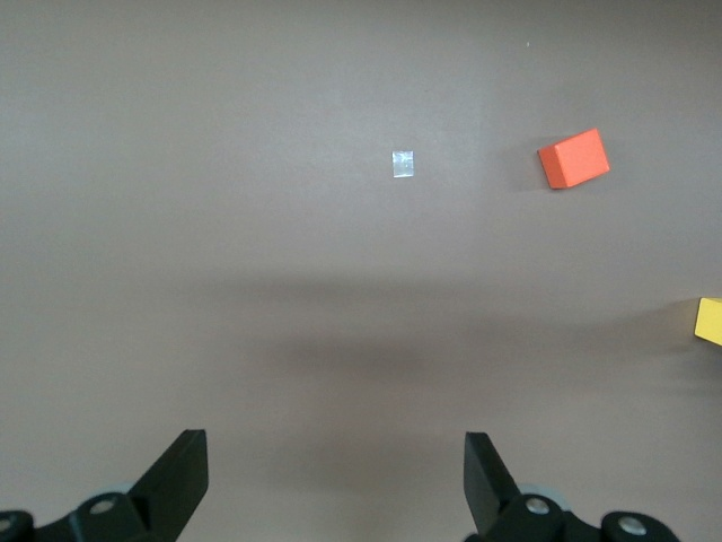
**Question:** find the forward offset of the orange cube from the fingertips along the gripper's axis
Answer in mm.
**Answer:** 322 millimeters

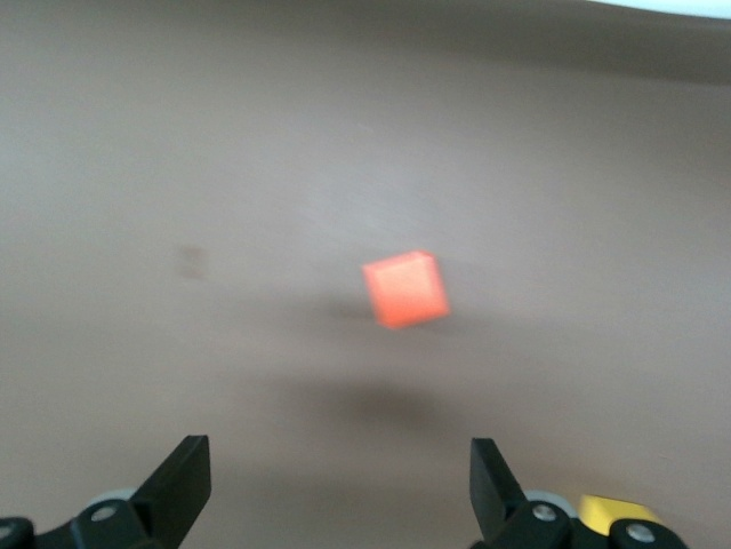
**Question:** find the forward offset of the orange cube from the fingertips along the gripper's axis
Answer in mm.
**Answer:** 180 millimeters

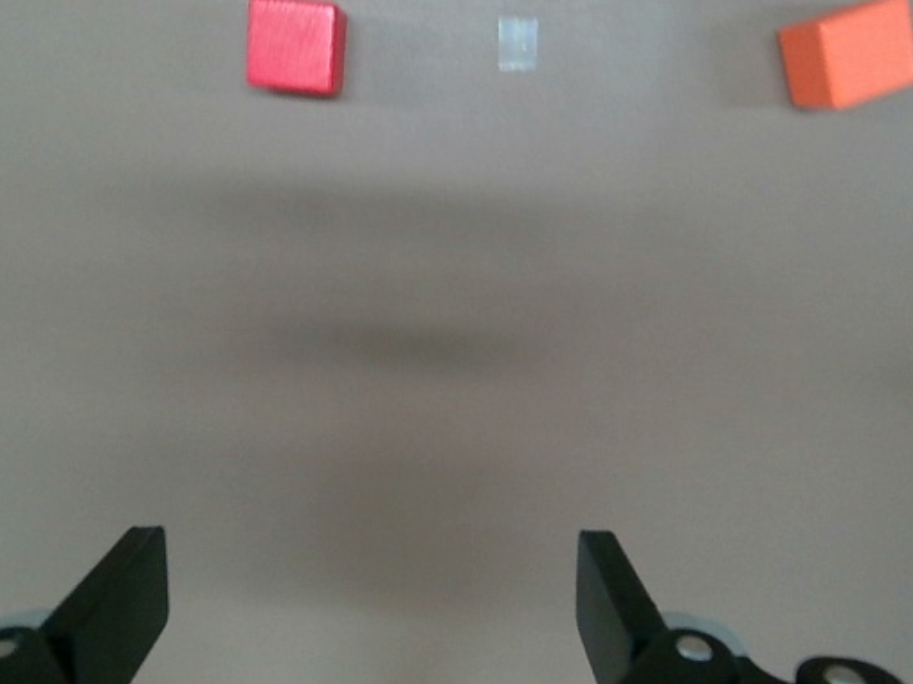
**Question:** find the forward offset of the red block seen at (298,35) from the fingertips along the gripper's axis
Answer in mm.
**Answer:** 241 millimeters

